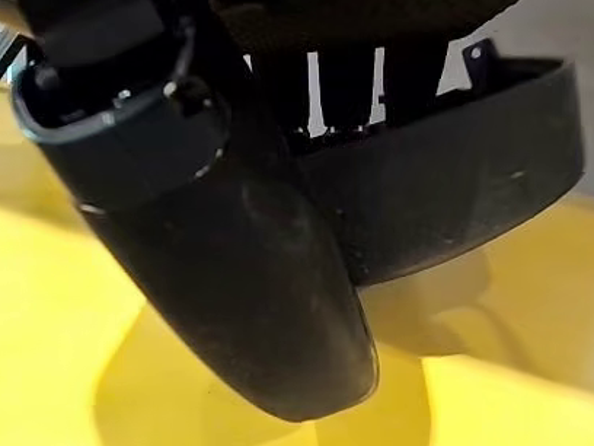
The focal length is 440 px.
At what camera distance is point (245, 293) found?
0.08 metres

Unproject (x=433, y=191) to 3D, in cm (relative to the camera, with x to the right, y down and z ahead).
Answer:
(2.9, -0.7, 9.4)

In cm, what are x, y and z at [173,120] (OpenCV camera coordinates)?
(-1.7, -1.4, 6.1)

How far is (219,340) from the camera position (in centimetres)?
8.7

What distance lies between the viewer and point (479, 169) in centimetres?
9.4

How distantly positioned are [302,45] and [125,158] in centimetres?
4.8

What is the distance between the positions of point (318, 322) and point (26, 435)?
0.10 meters

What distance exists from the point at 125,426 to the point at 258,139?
0.350 ft

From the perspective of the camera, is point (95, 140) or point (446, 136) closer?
point (95, 140)

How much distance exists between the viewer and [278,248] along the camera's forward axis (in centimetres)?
8.0

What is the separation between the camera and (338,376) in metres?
0.10

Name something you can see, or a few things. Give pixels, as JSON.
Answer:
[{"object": "outer wall", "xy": [460, 172]}]

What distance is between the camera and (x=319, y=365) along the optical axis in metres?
0.09

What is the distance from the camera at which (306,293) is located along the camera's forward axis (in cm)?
8.4

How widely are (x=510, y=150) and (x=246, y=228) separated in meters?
0.06

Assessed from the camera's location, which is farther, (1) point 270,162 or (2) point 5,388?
(2) point 5,388

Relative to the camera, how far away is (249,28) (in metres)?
0.08

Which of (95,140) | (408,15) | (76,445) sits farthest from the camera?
(76,445)
